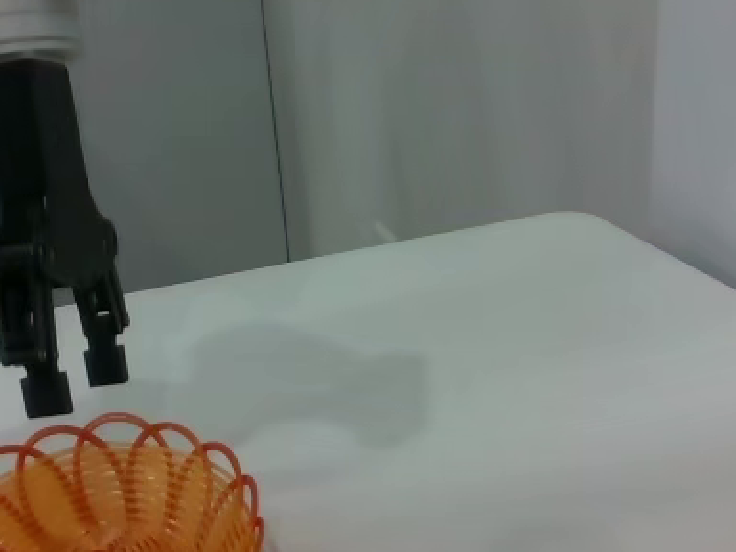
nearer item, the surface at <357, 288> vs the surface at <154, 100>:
surface at <357, 288>
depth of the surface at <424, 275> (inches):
32.0
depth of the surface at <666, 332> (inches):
28.2
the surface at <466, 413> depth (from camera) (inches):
24.8
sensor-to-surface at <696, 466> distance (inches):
22.8
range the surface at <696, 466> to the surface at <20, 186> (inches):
13.6
